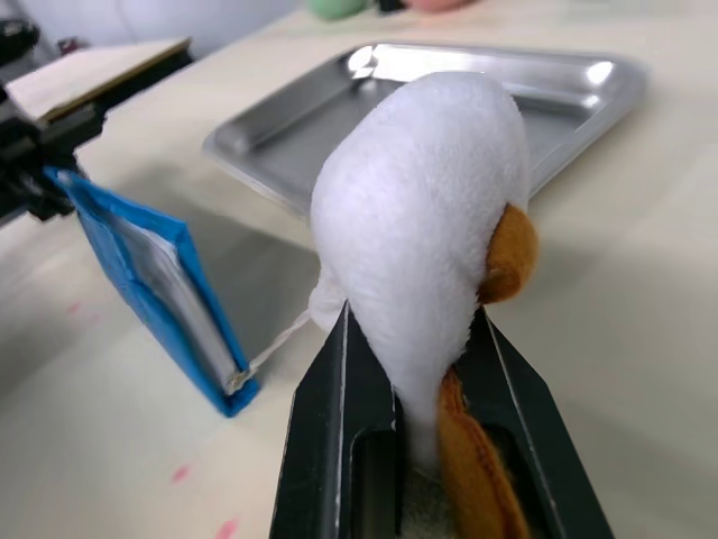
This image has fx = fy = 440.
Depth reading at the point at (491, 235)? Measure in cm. I'd say 6.8cm.
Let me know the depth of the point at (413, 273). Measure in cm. Depth: 6.2cm.
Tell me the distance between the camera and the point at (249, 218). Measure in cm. The point at (249, 218) sits about 30.8cm away.
